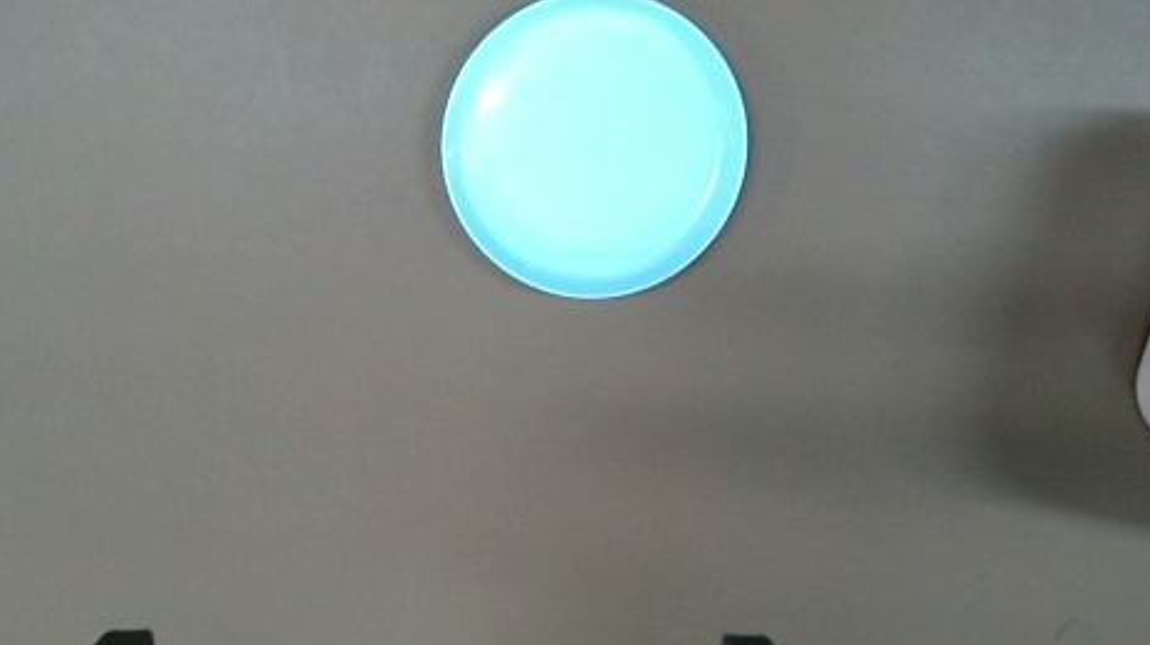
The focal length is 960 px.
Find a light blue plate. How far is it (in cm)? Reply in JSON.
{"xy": [597, 119], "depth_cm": 59.3}
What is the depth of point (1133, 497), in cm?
62.2
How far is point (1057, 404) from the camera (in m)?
0.61
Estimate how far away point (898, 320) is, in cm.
61.0
